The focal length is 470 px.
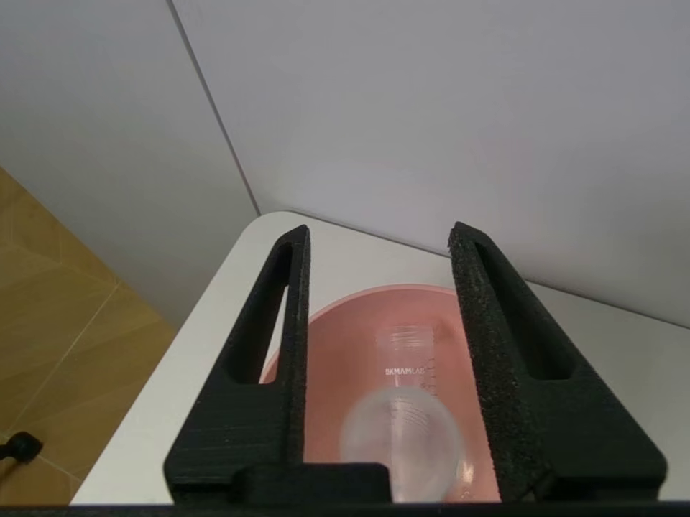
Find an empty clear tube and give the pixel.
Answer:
[403,431]

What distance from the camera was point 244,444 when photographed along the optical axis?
0.226 feet

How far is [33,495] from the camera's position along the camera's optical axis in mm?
1032

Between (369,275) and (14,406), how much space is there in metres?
1.225

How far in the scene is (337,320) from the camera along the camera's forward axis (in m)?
0.240

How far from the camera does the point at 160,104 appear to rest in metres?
0.316

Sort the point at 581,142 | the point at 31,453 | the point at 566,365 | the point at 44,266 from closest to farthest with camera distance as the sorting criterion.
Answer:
the point at 566,365 → the point at 581,142 → the point at 31,453 → the point at 44,266

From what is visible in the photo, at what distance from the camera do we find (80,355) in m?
1.195

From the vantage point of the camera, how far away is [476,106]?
216 millimetres

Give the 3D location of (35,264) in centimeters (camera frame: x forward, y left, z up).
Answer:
(137.7, 92.5, -1.8)

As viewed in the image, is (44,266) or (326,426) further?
(44,266)

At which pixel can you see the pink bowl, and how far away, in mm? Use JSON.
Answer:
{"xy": [335, 345], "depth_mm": 250}

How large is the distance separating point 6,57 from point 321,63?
0.275 metres

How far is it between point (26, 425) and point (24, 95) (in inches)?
40.89

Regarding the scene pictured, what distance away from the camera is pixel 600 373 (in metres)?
0.281

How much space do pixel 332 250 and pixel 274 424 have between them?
0.283m

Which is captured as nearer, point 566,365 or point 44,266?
point 566,365

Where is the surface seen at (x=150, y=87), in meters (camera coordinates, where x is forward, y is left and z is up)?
(0.305, 0.129, 0.113)

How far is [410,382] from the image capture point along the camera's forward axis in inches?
9.10
